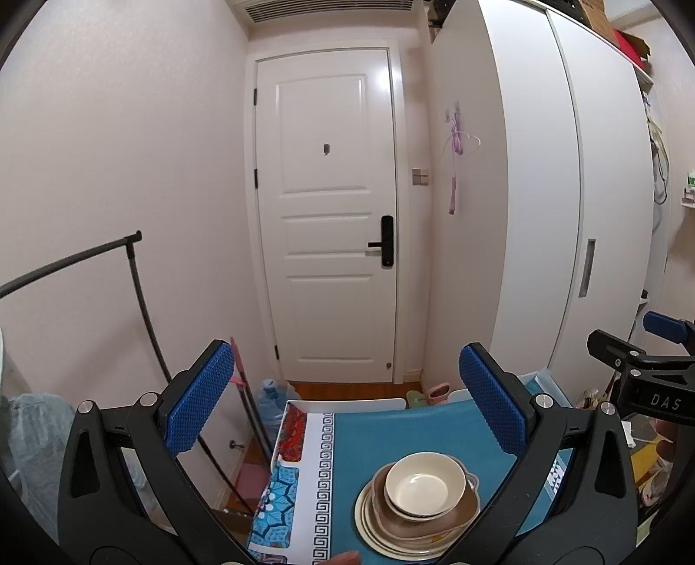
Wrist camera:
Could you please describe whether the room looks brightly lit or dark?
The room looks brightly and fairly evenly lit.

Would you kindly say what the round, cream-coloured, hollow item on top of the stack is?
A bowl.

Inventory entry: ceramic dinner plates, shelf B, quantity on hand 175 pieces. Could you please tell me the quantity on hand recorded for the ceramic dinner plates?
175 pieces.

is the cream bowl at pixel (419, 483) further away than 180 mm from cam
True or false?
True

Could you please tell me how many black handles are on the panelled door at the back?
There is one black handle on the door.

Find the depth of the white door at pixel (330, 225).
Depth: 1328 mm.

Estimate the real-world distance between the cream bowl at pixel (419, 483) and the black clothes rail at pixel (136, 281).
~730 mm

